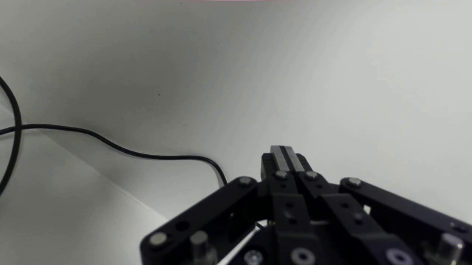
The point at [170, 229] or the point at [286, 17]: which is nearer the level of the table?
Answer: the point at [286, 17]
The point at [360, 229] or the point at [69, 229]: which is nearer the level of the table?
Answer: the point at [69, 229]
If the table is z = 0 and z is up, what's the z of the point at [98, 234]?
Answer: 94 millimetres
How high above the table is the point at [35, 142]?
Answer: 17 millimetres
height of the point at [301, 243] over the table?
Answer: 303 millimetres
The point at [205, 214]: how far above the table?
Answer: 284 millimetres
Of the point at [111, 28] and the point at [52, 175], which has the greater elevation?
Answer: the point at [52, 175]
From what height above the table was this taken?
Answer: 356 millimetres
